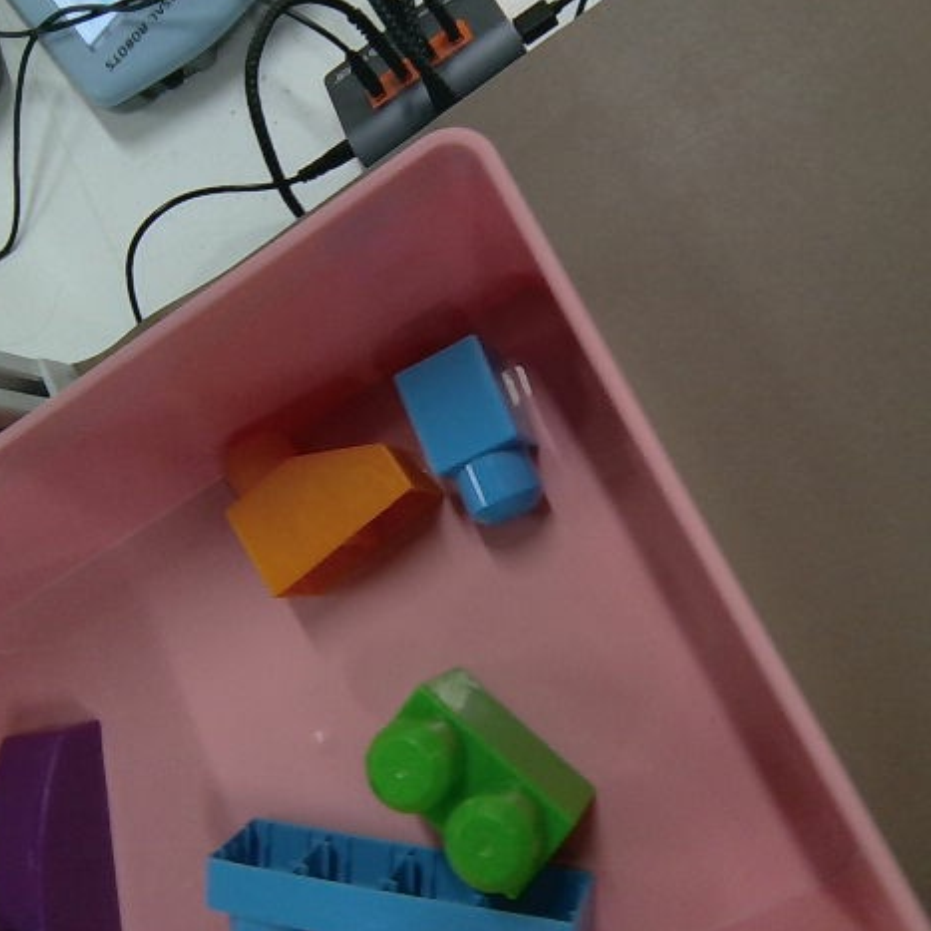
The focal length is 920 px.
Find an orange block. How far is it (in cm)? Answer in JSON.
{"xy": [327, 511], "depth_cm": 31.0}
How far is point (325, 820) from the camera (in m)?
0.335
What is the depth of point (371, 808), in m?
0.330
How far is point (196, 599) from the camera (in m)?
0.359
